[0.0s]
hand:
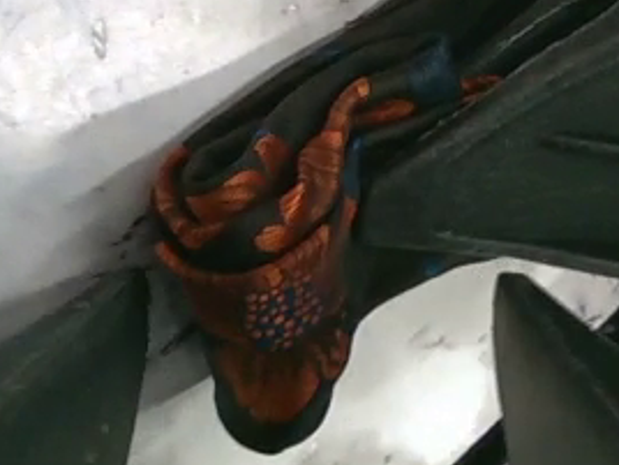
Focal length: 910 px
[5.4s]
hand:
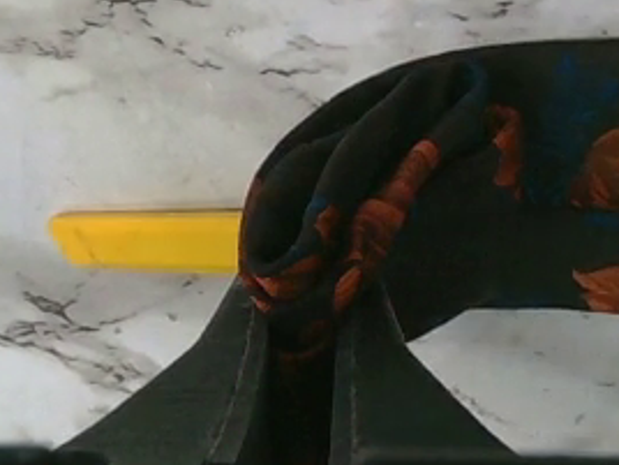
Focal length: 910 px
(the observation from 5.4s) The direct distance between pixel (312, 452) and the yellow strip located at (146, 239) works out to 11 cm.
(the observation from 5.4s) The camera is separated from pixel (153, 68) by 21 cm.
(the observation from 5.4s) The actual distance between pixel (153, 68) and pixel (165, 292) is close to 6 cm.
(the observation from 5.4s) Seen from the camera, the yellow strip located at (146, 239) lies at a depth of 22 cm.
